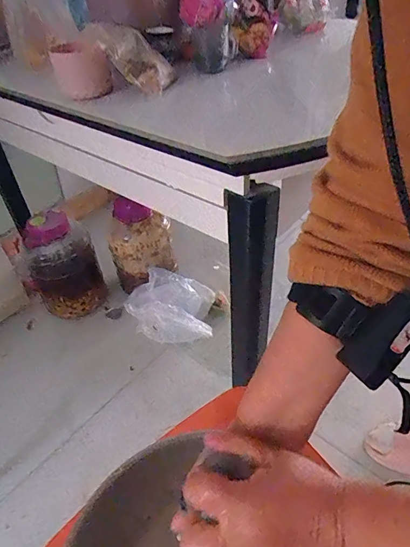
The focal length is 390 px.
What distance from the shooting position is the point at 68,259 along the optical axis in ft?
3.766

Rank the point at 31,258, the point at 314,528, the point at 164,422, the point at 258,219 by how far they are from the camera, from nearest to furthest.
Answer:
the point at 314,528 < the point at 258,219 < the point at 164,422 < the point at 31,258

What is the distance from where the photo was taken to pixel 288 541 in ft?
0.874

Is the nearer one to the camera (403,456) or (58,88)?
(58,88)

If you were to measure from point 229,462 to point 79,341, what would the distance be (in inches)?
40.91

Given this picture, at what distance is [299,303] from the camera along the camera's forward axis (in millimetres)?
336

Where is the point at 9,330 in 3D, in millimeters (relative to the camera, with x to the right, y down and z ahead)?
(-645, 190, 1292)

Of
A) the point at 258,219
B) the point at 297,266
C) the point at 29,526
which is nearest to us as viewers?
the point at 297,266

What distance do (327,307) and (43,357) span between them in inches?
43.29

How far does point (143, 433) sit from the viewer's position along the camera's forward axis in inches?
39.48

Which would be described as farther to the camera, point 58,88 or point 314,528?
point 58,88

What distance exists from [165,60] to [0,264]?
2.848ft

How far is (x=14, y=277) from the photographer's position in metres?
1.321

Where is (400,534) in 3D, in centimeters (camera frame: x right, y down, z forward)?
(11.9, 15.9, 23.8)

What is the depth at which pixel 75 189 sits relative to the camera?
4.977ft

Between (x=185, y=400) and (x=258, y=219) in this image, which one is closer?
(x=258, y=219)

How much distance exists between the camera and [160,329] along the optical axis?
105.2 cm

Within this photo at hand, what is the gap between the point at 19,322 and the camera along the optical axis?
4.374 feet

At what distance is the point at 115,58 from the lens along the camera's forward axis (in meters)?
0.738

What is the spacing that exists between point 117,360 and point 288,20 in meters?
1.039

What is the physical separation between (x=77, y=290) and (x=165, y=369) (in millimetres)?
389

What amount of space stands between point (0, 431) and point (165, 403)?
0.439 m

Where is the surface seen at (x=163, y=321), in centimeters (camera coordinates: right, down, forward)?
(-11.3, 12.9, 105.7)
